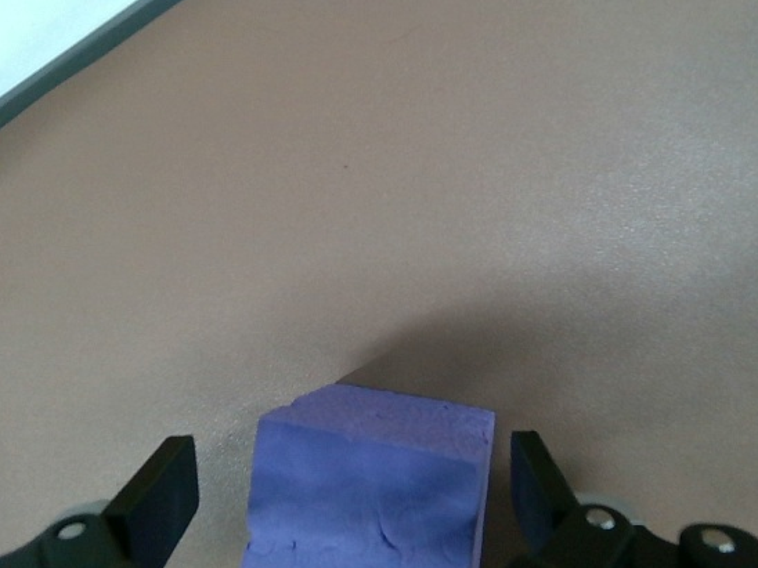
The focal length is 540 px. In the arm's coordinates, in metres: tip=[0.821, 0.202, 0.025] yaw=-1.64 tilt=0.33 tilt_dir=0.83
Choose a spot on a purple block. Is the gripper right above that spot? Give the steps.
Purple block: at (367, 494)
Going straight down, the gripper lands at: (355, 440)
Offset right in the image ≈ 0.012 m
Offset up in the image ≈ -0.005 m
Image right, in the arm's axes = (cos(yaw), sin(yaw)) = (cos(-1.64), sin(-1.64)) = (-0.069, -0.998)
Image up, in the arm's axes = (-sin(yaw), cos(yaw)) = (0.998, -0.069)
Move = offset right × image right + offset up × image up = 0.012 × (-0.069, -0.998) + (-0.005) × (0.998, -0.069) = (-0.006, -0.012) m
Goal = tip + move = (0.821, 0.202) + (-0.006, -0.012) = (0.815, 0.190) m
Length of the move = √((-0.006)² + (-0.012)²) = 0.013 m
Lined up (within 0.02 m)? 0.013 < 0.02, so yes
